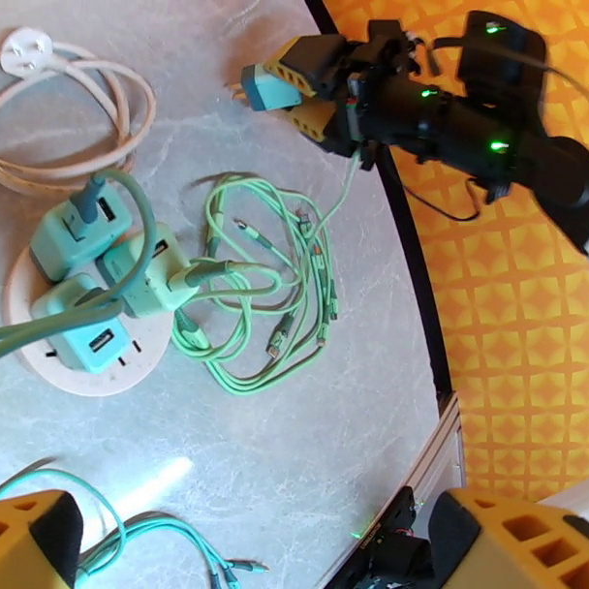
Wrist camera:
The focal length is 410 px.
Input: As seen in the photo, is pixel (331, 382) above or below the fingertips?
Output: above
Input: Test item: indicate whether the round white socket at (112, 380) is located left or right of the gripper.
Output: left
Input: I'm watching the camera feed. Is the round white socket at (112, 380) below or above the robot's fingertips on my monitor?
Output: above
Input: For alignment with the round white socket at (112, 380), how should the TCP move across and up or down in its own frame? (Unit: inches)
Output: left: 3.0 inches, then down: 1.8 inches
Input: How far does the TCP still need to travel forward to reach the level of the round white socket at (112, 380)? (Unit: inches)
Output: 4.4 inches
